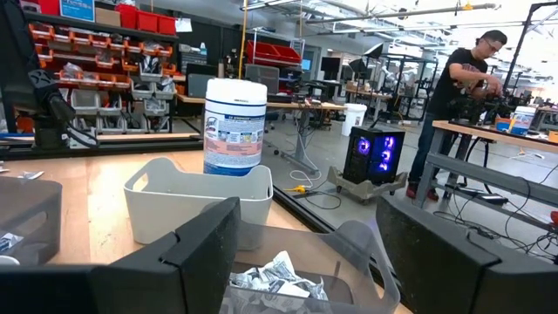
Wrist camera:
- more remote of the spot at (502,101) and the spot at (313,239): the spot at (502,101)
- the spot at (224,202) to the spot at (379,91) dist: 5.44 metres
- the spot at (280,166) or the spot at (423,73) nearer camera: the spot at (280,166)
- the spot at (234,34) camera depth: 3.85 metres
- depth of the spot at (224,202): 0.10 metres
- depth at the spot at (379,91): 5.08 metres
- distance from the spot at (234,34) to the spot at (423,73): 3.43 metres
